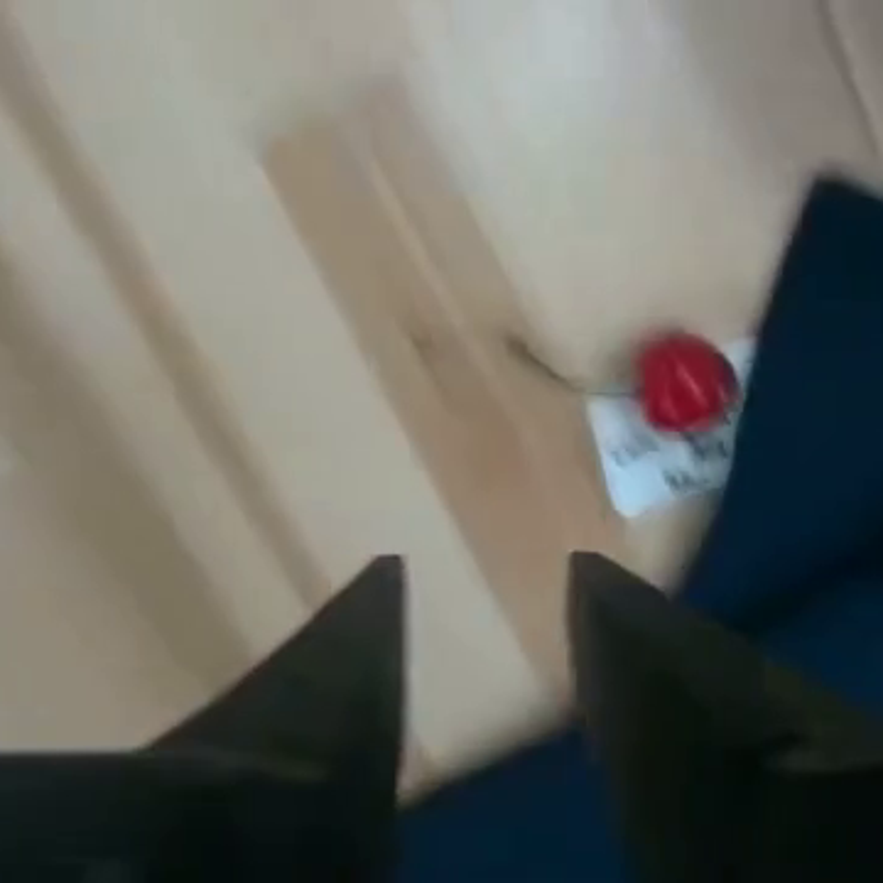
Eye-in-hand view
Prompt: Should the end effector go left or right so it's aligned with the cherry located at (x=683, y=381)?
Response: right

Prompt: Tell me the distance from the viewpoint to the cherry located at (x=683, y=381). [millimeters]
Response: roughly 195 millimetres

